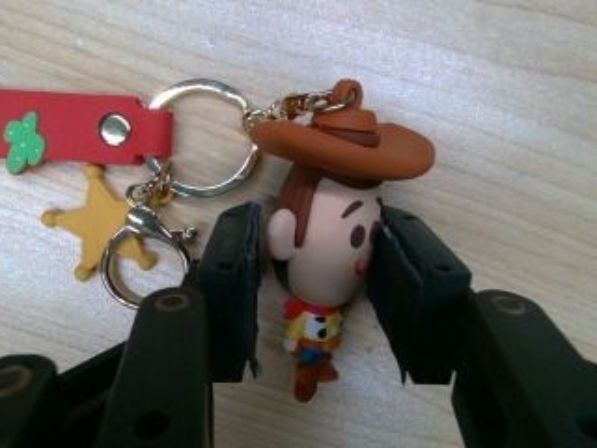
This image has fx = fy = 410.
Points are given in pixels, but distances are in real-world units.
distance between pixel (443, 290) and pixel (521, 178):
62 mm
Euclidean pixel (40, 180)–pixel (144, 292):
39 mm
depth order pixel (443, 290) vs pixel (525, 142) - farther:
pixel (525, 142)
range to pixel (463, 189):
114 mm
camera range to pixel (338, 200):
81 mm
